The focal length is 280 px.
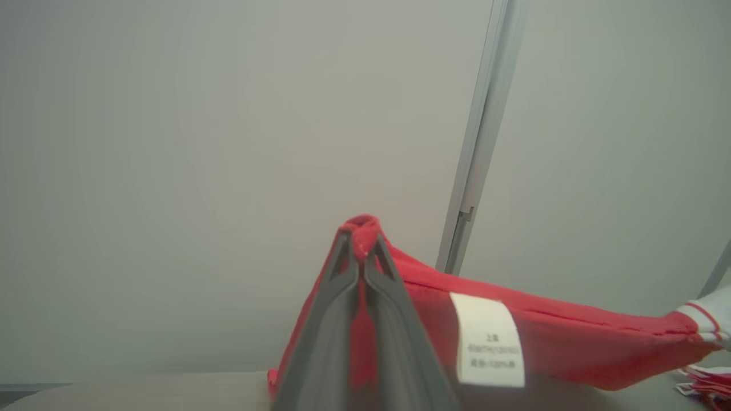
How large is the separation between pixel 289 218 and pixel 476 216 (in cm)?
39.7

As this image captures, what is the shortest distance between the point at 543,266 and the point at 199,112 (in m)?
0.81

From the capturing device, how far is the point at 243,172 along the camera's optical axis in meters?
0.45

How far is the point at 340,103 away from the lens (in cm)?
46.7

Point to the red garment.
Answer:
[571,337]

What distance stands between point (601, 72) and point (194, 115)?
0.78 m

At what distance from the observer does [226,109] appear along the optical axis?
42.0cm

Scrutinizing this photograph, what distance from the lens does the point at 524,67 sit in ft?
1.78

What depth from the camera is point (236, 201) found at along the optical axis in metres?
0.47

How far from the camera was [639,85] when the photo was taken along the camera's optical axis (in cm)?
59.6

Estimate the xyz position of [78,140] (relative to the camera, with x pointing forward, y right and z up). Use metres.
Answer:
(0.375, -0.402, 0.085)

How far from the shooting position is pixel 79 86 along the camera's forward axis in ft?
1.17

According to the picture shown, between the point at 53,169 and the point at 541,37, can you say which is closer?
the point at 53,169

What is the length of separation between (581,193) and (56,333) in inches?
42.55

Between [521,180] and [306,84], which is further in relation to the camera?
[521,180]

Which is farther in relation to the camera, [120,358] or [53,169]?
[120,358]

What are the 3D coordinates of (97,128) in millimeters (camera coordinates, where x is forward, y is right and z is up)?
(378, -375, 101)

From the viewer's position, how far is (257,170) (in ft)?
1.51
